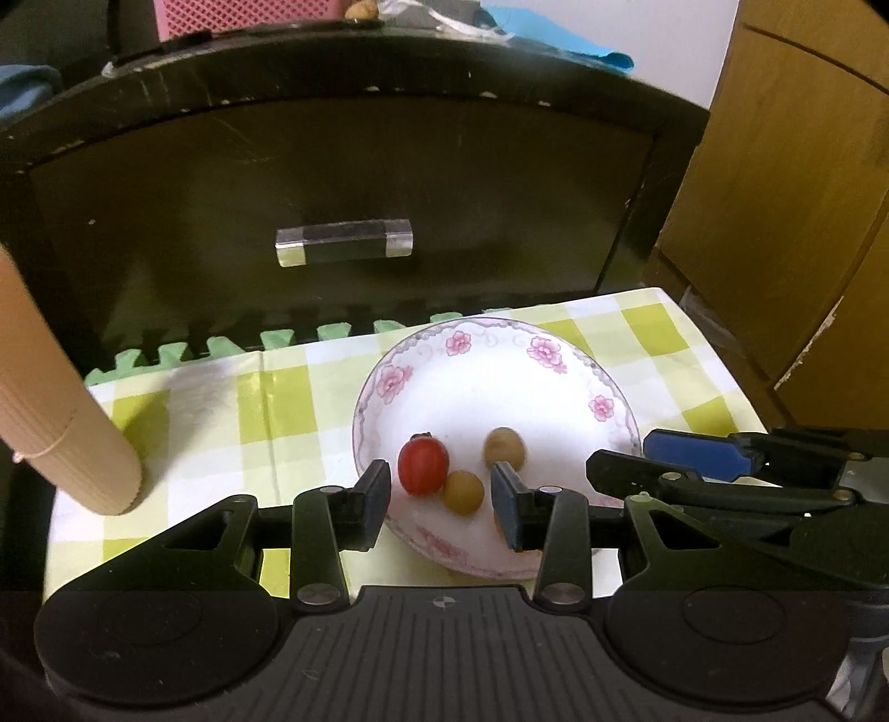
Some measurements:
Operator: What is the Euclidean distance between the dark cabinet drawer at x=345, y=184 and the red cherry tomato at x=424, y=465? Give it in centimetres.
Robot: About 17.8 centimetres.
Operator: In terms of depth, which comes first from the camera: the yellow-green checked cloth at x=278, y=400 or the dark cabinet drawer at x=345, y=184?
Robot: The dark cabinet drawer.
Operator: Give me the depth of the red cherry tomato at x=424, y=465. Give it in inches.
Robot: About 9.0 inches.
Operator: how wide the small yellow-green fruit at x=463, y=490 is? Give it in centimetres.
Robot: About 2.3 centimetres.
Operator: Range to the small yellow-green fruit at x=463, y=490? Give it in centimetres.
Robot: About 22.7 centimetres.
